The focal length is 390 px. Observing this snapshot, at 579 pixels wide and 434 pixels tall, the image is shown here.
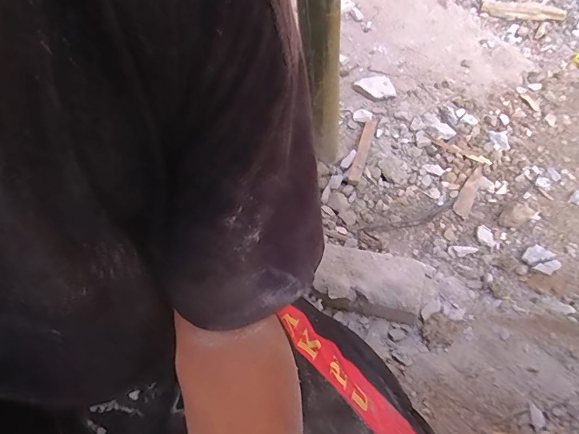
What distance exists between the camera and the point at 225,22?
0.16m

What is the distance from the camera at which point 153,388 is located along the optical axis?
0.44m

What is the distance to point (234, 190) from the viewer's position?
224 mm

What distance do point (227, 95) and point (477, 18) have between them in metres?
1.22

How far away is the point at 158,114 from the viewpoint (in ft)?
0.57

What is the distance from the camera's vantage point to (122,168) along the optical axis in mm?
184

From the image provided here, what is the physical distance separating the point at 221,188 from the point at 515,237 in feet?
2.26

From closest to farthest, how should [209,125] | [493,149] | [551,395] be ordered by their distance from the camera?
1. [209,125]
2. [551,395]
3. [493,149]

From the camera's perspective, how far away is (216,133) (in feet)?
0.64

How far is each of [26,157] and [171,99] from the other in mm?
61

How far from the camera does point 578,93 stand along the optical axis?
0.90 metres

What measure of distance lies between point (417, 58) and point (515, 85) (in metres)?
0.26

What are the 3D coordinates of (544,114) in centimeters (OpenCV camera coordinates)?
(60.1, -24.2, 87.4)

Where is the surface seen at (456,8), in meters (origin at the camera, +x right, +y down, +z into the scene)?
(0.501, -0.624, 1.135)

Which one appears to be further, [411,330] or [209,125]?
[411,330]

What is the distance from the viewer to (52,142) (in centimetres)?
16.6

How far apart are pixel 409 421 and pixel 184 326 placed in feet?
1.01

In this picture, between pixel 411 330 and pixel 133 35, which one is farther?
pixel 411 330

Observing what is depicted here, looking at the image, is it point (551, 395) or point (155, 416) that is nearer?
point (155, 416)

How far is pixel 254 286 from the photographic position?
27.8 cm

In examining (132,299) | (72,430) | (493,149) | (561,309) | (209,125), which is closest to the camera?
(209,125)

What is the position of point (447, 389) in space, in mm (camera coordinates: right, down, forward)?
(242, 264, 579)

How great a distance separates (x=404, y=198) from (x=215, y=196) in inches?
25.92
